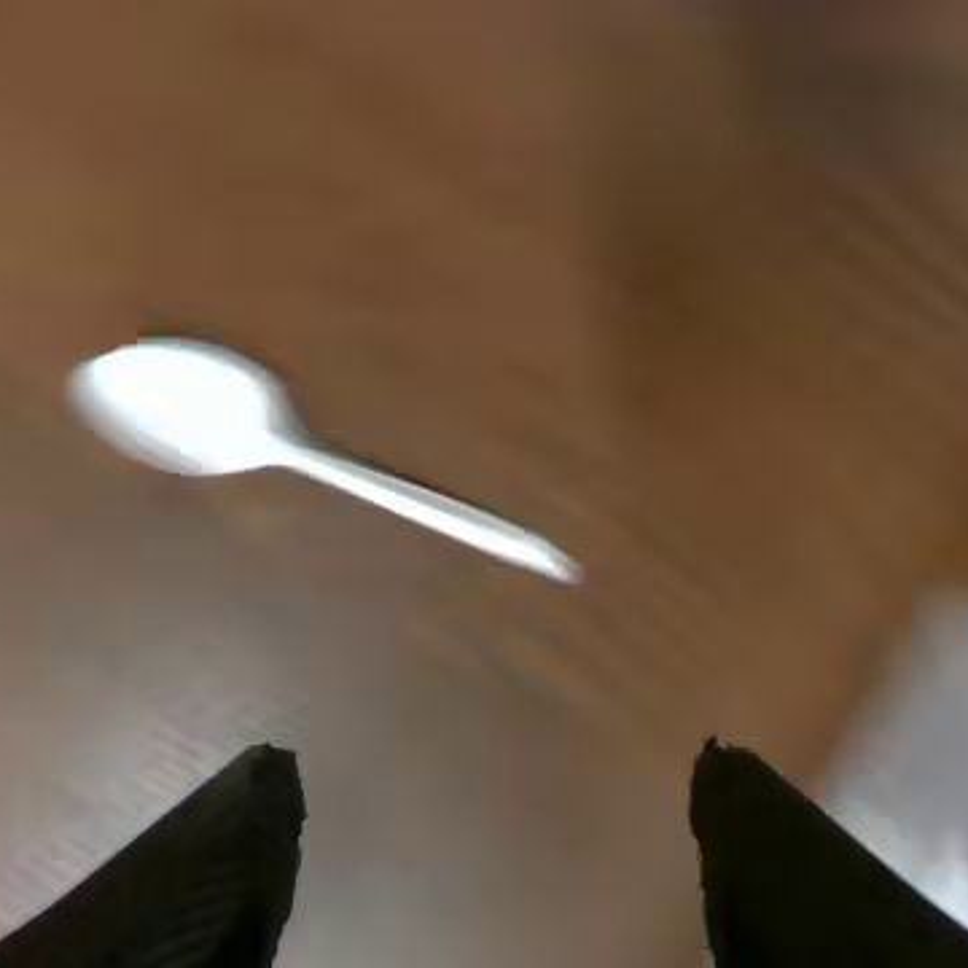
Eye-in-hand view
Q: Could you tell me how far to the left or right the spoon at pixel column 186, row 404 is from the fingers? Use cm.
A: left 9.7 centimeters
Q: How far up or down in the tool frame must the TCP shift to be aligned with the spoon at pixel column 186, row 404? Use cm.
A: down 2.8 centimeters
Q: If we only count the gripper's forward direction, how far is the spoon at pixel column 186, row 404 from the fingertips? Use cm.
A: approx. 19.4 centimeters
